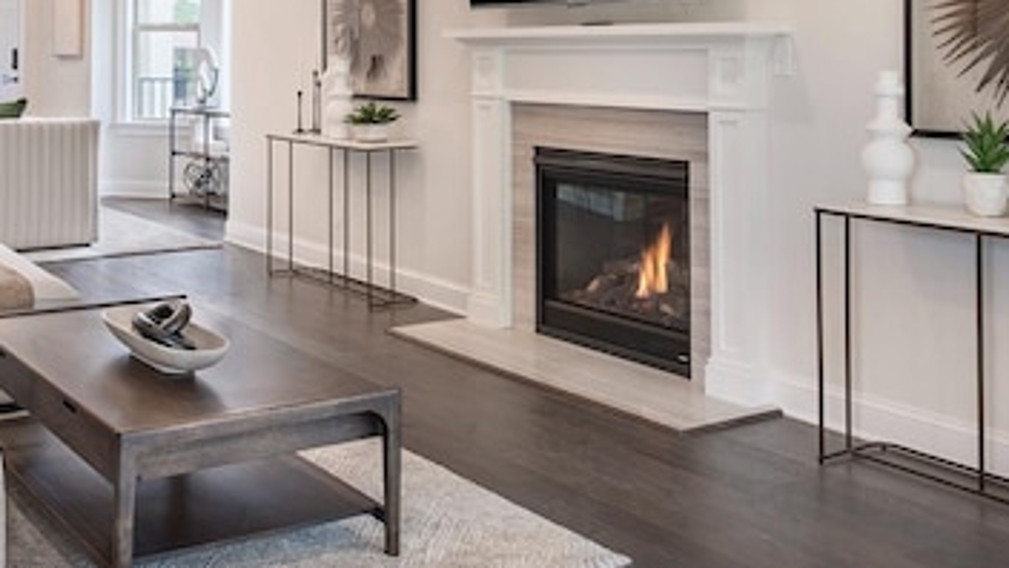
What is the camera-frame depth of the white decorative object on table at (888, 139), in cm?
358.2
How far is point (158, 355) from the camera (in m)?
2.971
